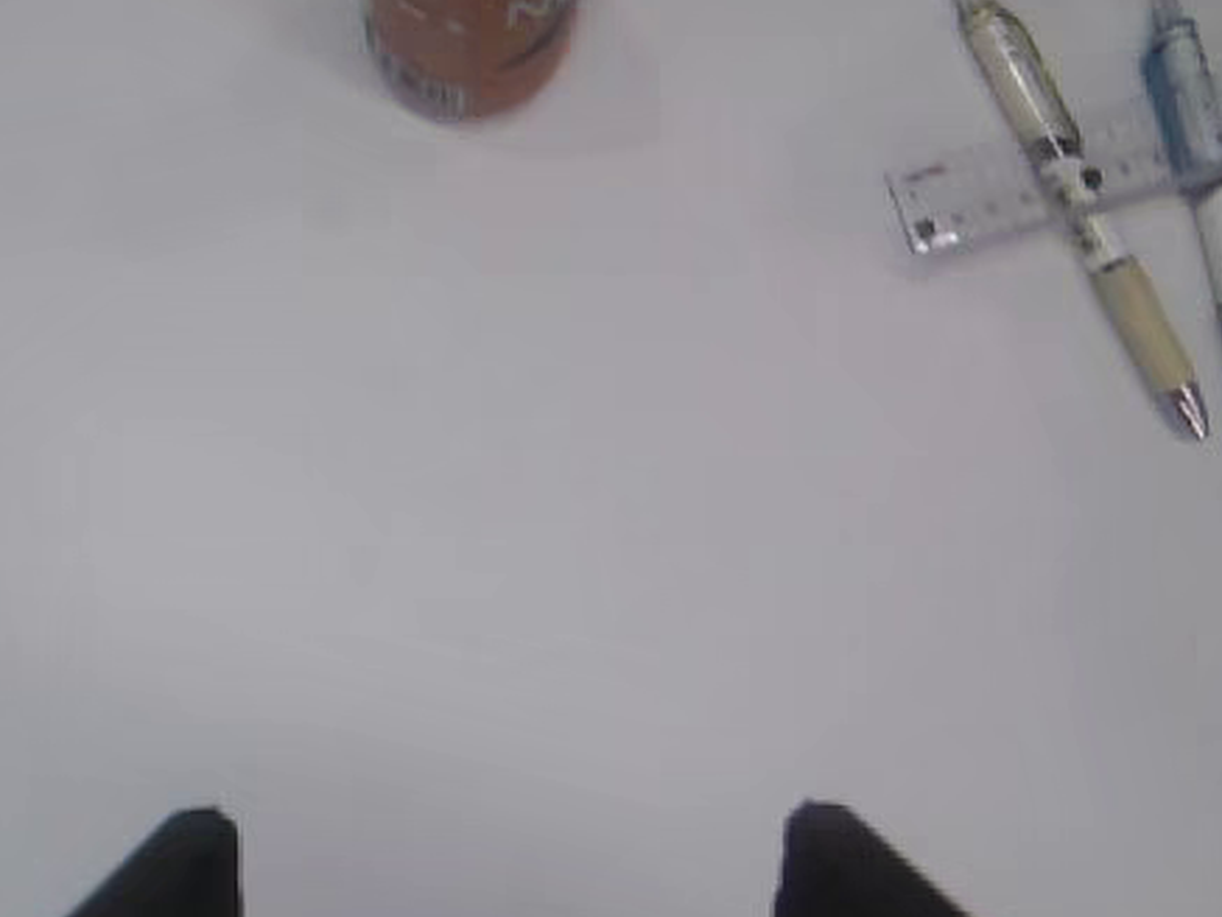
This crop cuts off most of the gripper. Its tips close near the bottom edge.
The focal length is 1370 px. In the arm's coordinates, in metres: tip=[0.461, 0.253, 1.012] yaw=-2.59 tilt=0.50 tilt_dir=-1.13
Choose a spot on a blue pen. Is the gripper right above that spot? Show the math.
Blue pen: at (1181, 79)
Where the gripper would land: (440, 778)
Offset right in the image ≈ 0.206 m
Offset up in the image ≈ 0.196 m
Image right, in the arm's axes = (cos(yaw), sin(yaw)) = (cos(-2.59), sin(-2.59)) = (-0.852, -0.524)
Image up, in the arm's axes = (-sin(yaw), cos(yaw)) = (0.524, -0.852)
Move = offset right · image right + offset up · image up = 0.206 · (-0.852, -0.524) + 0.196 · (0.524, -0.852) = (-0.073, -0.275) m
Target = tip + move = (0.461, 0.253) + (-0.073, -0.275) = (0.388, -0.022) m
Distance to move = √((-0.073)² + (-0.275)²) = 0.285 m
Lined up (within 0.02 m)? 0.285 ≥ 0.02, so no
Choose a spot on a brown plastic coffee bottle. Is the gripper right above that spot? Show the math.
Brown plastic coffee bottle: at (471, 1)
Where the gripper would land: (440, 778)
Offset right in the image ≈ 0.004 m
Offset up in the image ≈ 0.180 m
Image right, in the arm's axes = (cos(yaw), sin(yaw)) = (cos(-2.59), sin(-2.59)) = (-0.852, -0.524)
Image up, in the arm's axes = (-sin(yaw), cos(yaw)) = (0.524, -0.852)
Move = offset right · image right + offset up · image up = 0.004 · (-0.852, -0.524) + 0.180 · (0.524, -0.852) = (0.091, -0.155) m
Target = tip + move = (0.461, 0.253) + (0.091, -0.155) = (0.552, 0.098) m
Distance to move = √(0.091² + (-0.155)²) = 0.180 m
Lined up (within 0.02 m)? 0.180 ≥ 0.02, so no
